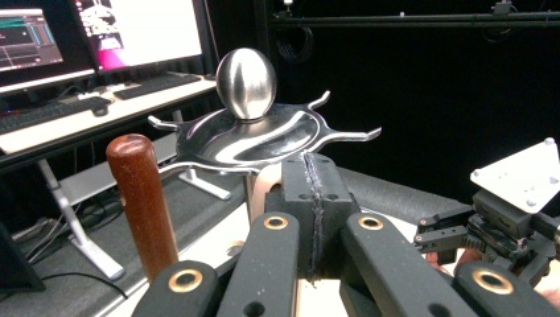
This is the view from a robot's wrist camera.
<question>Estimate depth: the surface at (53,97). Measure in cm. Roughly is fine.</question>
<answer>136 centimetres or so.</answer>
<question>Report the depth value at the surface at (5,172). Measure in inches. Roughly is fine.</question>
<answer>It's roughly 32 inches from the lens.</answer>
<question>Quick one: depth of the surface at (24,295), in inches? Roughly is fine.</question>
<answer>53 inches.</answer>
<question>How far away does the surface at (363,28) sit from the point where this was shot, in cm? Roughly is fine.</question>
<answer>The surface at (363,28) sits about 130 centimetres away.</answer>
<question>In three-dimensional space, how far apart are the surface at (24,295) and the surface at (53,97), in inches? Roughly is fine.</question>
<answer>Somewhere around 37 inches.</answer>
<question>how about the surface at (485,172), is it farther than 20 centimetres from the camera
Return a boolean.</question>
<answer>True</answer>
